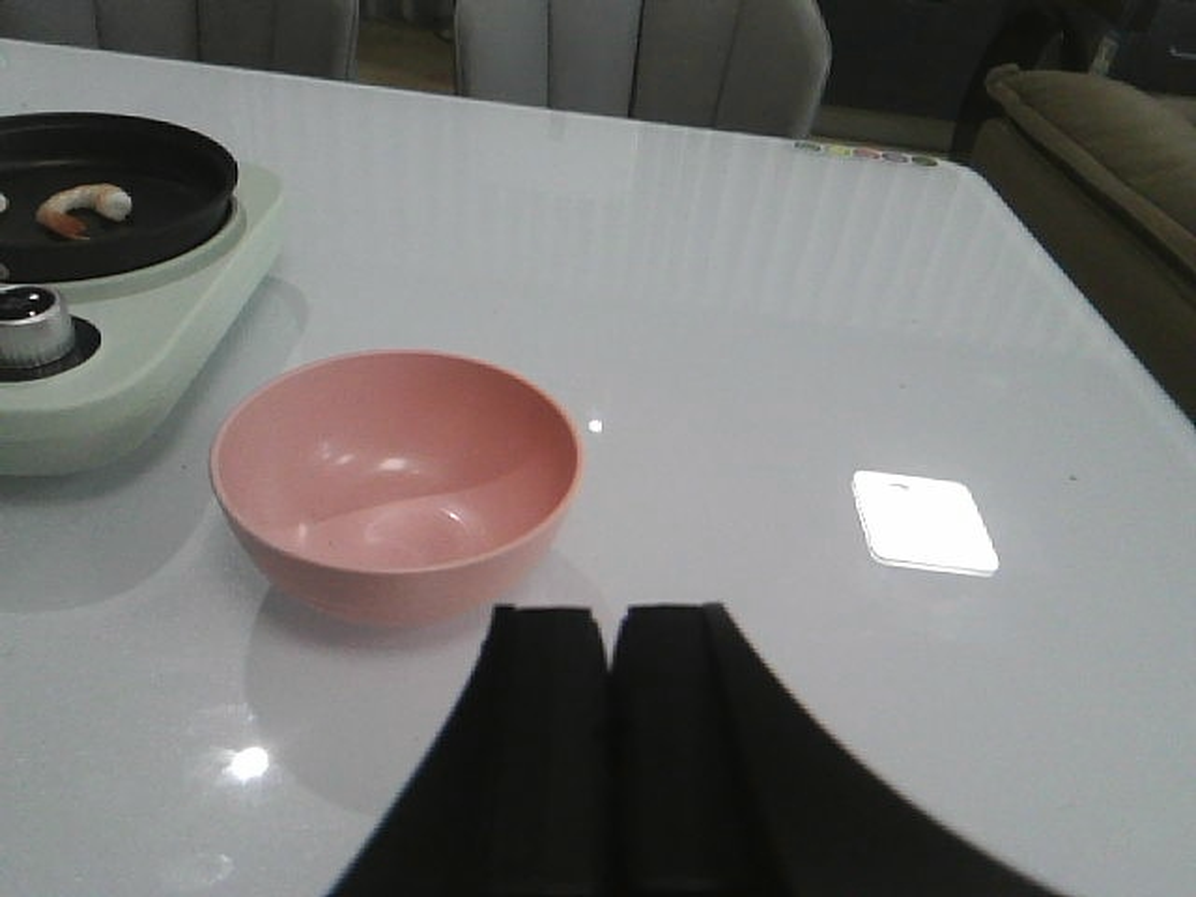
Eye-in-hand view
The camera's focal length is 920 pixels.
Prompt: Before I do anything, I need to know how wide the pink bowl at pixel (397,486) is. [cm] A rough figure will do. Leave out the unit.
Response: 13

Prompt: Which is closer to where the photo was taken from, the pink bowl at pixel (397,486) or the shrimp at pixel (109,200)?
Response: pink bowl

